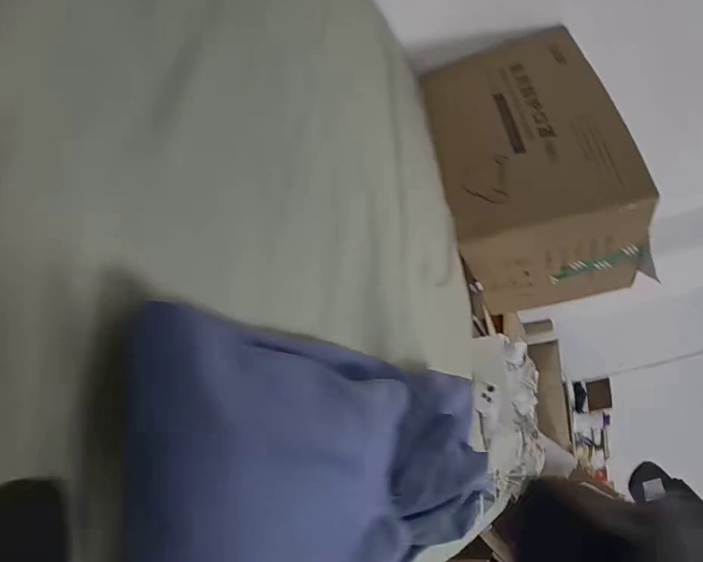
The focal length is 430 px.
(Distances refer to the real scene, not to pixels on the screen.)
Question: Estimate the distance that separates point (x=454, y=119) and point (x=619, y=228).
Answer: About 51.5 centimetres.

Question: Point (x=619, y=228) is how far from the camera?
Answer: Around 92.3 centimetres.

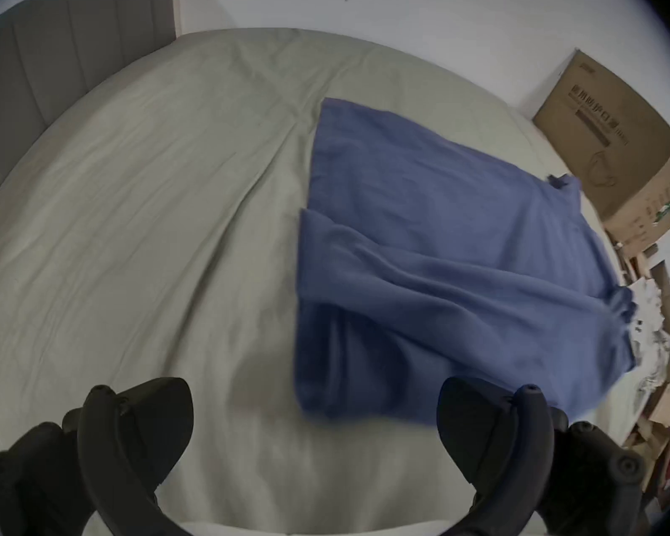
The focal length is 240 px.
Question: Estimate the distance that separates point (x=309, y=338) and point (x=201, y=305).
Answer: About 6.7 centimetres.

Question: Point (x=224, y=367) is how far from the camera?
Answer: Around 11.2 centimetres.

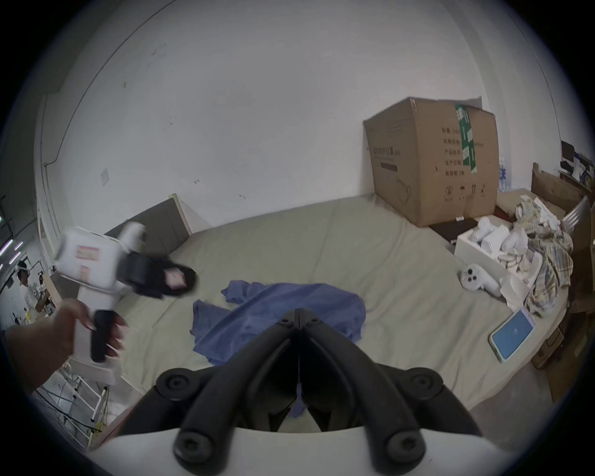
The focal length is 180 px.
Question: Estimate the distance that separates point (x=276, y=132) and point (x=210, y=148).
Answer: About 49.3 centimetres.

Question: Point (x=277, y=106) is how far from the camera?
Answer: Around 92.4 centimetres.

